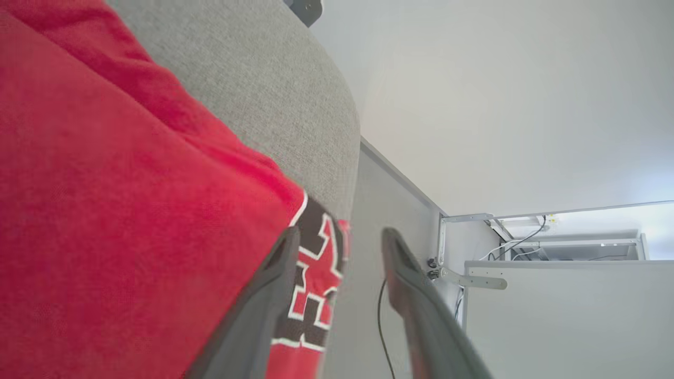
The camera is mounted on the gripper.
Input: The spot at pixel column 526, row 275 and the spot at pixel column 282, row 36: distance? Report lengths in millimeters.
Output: 972
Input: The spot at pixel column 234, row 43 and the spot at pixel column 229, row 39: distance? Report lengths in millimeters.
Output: 4
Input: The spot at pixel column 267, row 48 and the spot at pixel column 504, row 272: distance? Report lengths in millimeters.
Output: 987
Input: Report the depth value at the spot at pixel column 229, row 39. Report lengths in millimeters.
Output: 201
